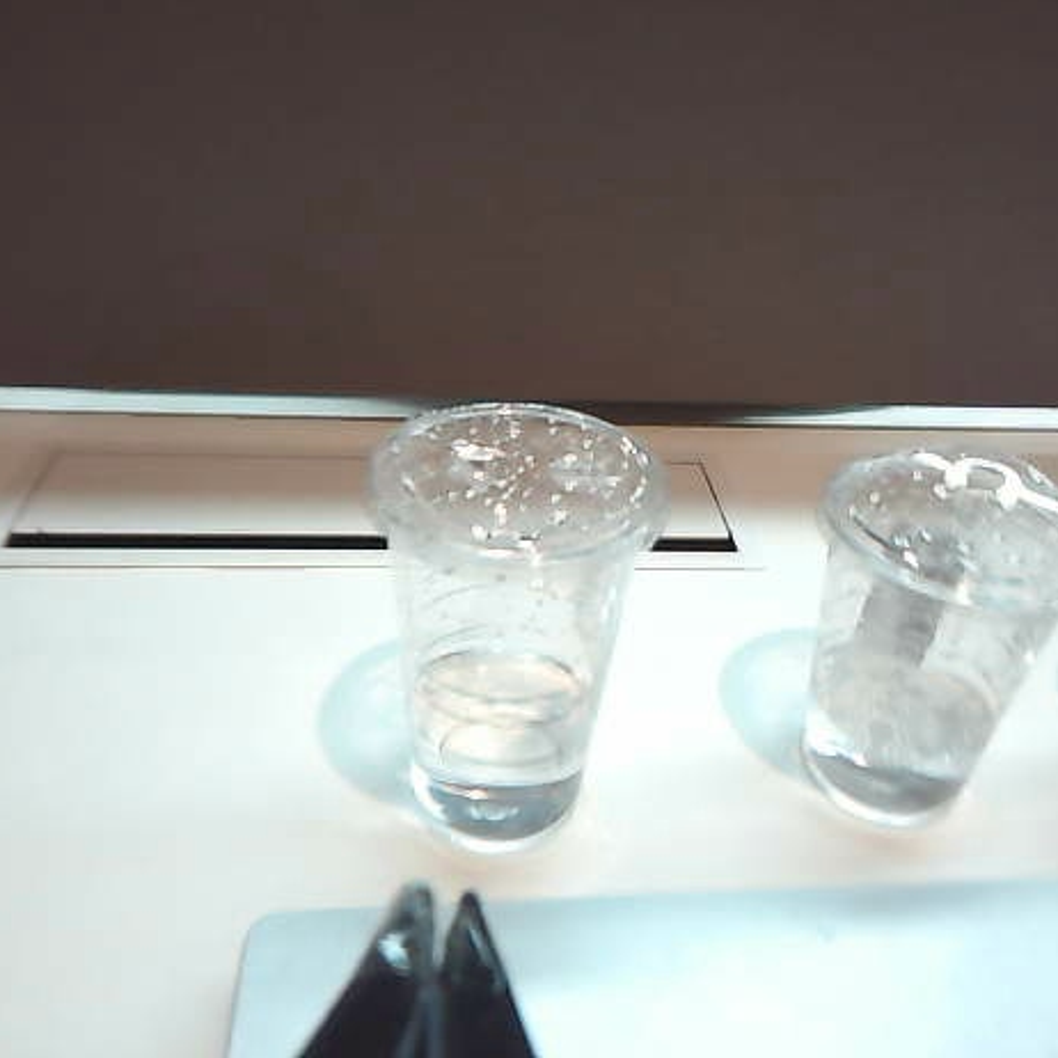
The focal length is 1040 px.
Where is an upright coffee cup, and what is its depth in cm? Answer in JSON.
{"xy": [509, 626], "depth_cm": 32.1}
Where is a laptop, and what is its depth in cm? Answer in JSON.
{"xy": [754, 981], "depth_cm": 32.8}
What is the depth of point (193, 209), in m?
0.56
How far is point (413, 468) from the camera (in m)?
0.33
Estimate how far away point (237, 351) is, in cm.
61.9
